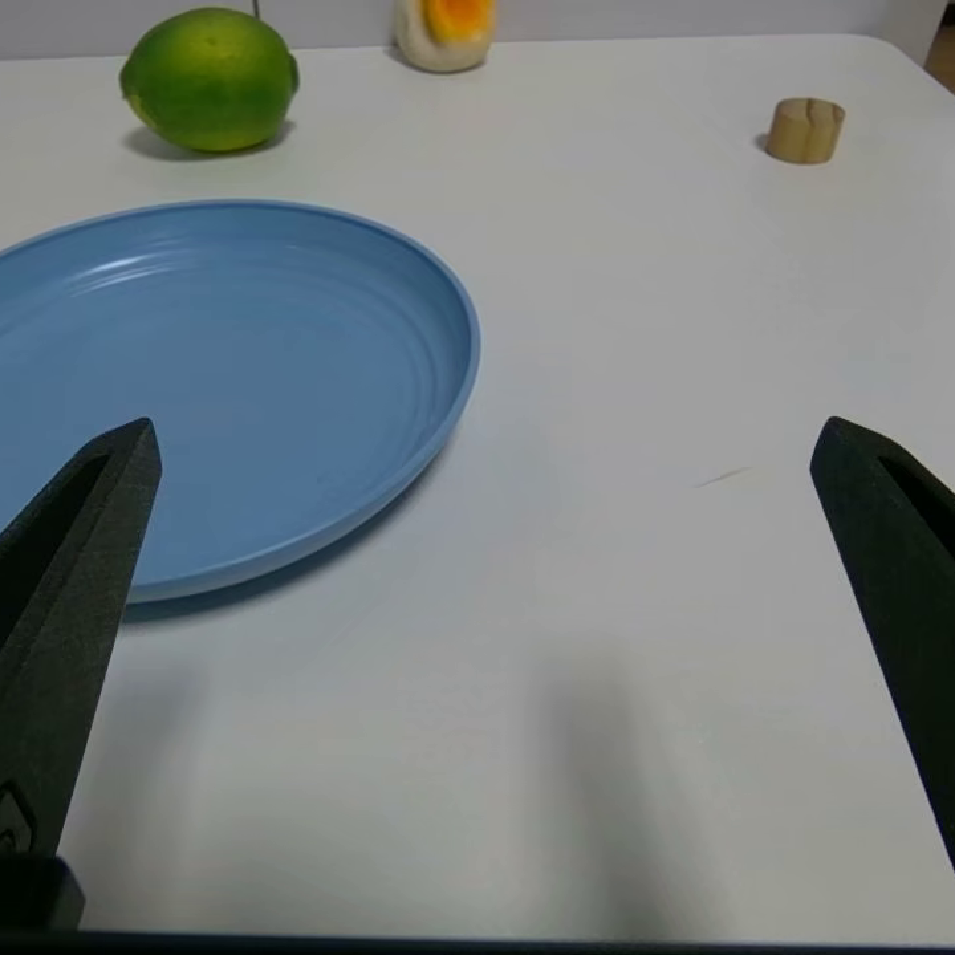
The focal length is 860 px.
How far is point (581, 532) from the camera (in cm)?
24.7
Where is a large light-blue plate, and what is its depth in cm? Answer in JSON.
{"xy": [263, 322], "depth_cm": 31.8}
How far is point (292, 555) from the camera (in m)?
0.217
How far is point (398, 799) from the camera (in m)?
0.192
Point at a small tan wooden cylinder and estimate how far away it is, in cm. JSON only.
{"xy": [805, 127], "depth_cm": 40.7}
